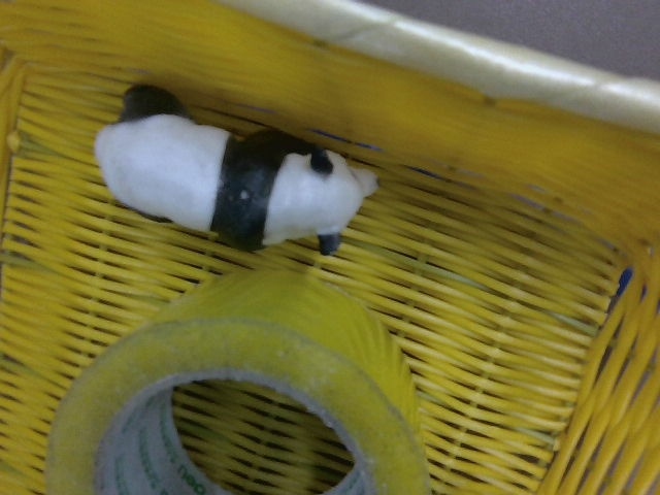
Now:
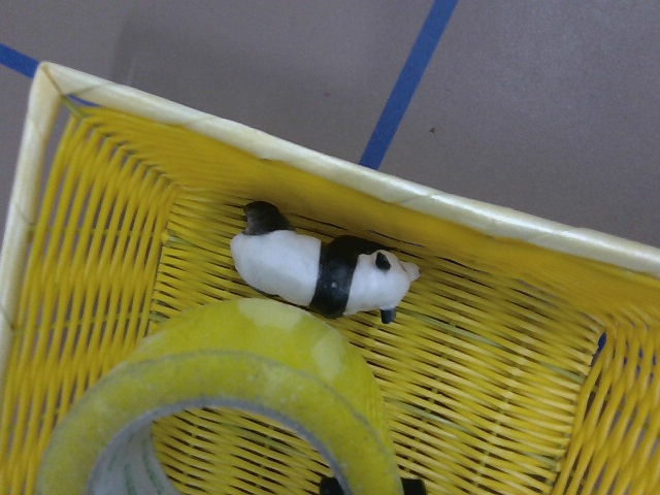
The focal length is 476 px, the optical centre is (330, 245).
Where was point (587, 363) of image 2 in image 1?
[602, 308]
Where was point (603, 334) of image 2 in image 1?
[627, 268]
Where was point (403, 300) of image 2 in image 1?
[353, 226]
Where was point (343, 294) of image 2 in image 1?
[259, 209]
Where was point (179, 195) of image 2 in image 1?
[30, 78]
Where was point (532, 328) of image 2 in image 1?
[530, 263]
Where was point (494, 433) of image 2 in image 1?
[474, 404]
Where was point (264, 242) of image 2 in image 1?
[136, 132]
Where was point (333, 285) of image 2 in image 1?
[243, 195]
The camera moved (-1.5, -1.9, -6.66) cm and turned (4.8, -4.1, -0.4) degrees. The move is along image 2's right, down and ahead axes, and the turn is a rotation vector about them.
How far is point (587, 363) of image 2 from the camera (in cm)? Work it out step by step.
Same point in image 1: (602, 308)
Lens distortion: small
Without the rotation = (602, 308) rotated by (-4.8, 4.1, 0.4) degrees = (653, 355)
Parallax in x = 653 - 587 = 66 px
Pixels from centre = 653 - 330 = 323 px
Depth = (focal length * move right - pixels from centre * move ahead) / parallax = (476 * (-1.5) - 323 * (-6.66)) / 66 = (-714 - (-2151.18)) / 66 = 1437.18 / 66 = 21.8 cm
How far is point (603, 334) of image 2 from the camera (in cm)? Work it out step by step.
Same point in image 1: (627, 268)
Lens distortion: small
Without the rotation = (627, 268) rotated by (-4.8, 4.1, 0.4) degrees = (679, 313)
Parallax in x = 679 - 603 = 76 px
Pixels from centre = 679 - 330 = 349 px
Depth = (focal length * move right - pixels from centre * move ahead) / parallax = (476 * (-1.5) - 349 * (-6.66)) / 76 = (-714 - (-2324.34)) / 76 = 1610.34 / 76 = 21.2 cm
